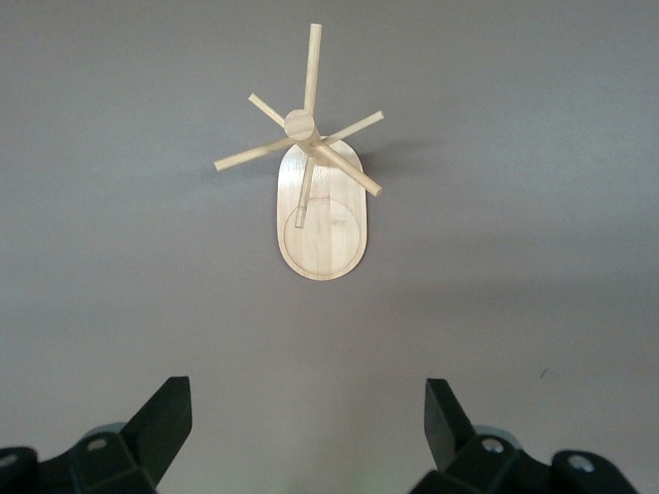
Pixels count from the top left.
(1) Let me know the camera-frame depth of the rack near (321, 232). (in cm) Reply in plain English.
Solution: Its depth is about 61.2 centimetres.
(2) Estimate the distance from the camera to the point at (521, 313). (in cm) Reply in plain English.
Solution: It's about 63.1 centimetres away.
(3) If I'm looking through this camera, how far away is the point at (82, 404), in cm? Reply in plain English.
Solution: About 67.1 centimetres from the camera.
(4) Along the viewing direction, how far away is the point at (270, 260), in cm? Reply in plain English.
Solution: Around 63.1 centimetres.
